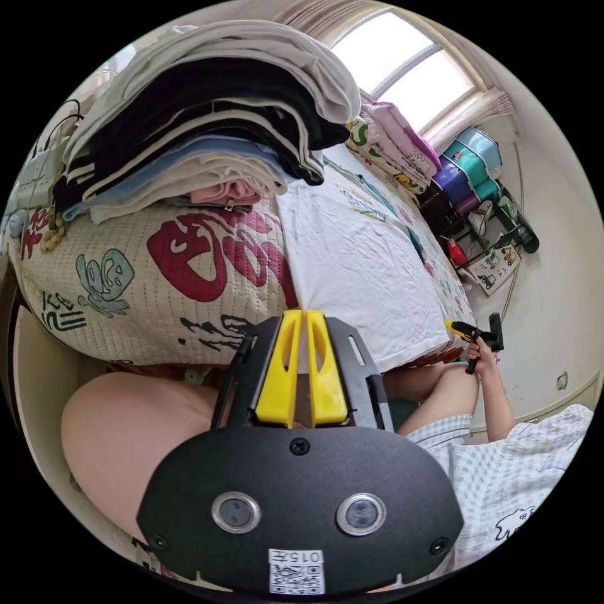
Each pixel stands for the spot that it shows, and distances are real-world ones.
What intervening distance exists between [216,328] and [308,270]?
16.9 cm

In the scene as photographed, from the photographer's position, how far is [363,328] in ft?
0.972

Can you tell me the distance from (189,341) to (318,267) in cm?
24.9

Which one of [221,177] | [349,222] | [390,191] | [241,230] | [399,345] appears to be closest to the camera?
[221,177]

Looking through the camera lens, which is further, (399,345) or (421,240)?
(421,240)

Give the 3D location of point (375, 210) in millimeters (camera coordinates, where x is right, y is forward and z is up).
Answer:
(281, 596, 381)

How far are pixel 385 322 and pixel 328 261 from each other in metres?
0.169

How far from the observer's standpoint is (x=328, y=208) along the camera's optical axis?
401mm

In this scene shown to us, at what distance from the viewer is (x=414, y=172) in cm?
126.6

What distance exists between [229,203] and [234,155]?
0.124m

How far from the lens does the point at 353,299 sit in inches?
12.32

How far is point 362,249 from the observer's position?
0.401 m

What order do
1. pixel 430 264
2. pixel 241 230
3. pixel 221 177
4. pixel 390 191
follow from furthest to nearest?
pixel 390 191 > pixel 430 264 > pixel 241 230 > pixel 221 177

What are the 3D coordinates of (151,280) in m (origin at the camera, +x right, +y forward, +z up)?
(-0.179, 0.161, 0.032)

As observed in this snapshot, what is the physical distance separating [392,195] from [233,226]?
1.316 meters

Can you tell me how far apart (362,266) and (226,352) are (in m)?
0.332

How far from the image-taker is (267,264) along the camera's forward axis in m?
0.252

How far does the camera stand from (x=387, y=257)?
1.524 ft

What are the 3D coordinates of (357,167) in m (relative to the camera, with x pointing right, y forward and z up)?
(0.325, 0.832, 0.841)

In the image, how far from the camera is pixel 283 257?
27.2cm

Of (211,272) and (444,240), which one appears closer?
(211,272)

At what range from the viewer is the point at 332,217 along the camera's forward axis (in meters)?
0.393

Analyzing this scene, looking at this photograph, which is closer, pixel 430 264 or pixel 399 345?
pixel 399 345
